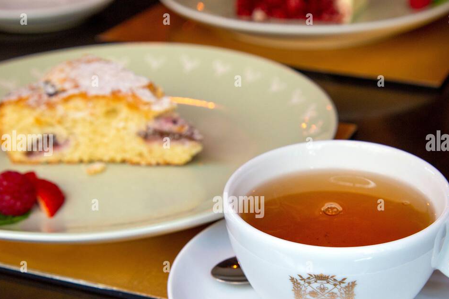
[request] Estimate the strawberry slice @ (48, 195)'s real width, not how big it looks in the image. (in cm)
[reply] 1.4cm.
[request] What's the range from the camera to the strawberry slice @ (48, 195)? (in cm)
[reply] 55.7cm.
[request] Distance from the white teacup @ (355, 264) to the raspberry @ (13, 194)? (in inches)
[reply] 8.6in.
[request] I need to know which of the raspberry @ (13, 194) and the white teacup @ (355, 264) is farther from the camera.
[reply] The raspberry.
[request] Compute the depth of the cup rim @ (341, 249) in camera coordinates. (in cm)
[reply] 40.7cm.
